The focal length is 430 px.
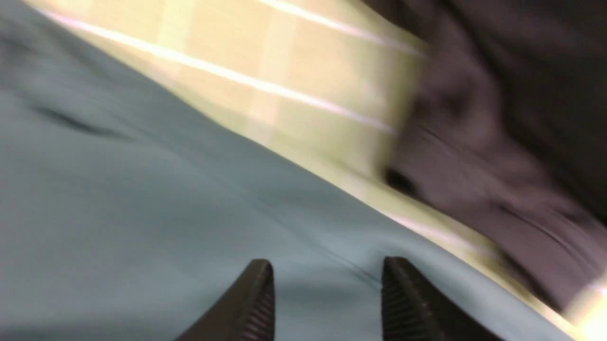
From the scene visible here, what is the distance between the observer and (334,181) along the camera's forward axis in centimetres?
19.4

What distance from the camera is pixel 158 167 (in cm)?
18.8

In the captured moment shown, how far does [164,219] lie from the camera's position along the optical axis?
18.7cm

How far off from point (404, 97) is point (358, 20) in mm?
42

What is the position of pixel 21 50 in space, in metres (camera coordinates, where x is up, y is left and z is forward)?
(0.057, 0.128, 0.190)

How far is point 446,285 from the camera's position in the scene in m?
0.19

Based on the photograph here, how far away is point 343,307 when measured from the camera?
188 millimetres

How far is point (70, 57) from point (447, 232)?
0.18m

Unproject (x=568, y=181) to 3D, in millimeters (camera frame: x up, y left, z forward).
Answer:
(-1, -107, 180)

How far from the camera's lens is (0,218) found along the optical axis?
18.2 centimetres

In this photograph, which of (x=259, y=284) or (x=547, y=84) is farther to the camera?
(x=547, y=84)

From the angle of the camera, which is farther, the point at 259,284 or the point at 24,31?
the point at 24,31

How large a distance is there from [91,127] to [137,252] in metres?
0.06

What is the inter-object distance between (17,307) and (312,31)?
173 mm

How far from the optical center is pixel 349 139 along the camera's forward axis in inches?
7.69

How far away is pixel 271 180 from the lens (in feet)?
0.63

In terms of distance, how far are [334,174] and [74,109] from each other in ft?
0.38

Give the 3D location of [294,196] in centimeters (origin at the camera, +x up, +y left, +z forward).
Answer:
(-0.8, 0.8, 19.2)

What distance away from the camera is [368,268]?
0.19m

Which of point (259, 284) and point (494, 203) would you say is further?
point (494, 203)

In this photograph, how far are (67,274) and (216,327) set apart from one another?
0.433 feet
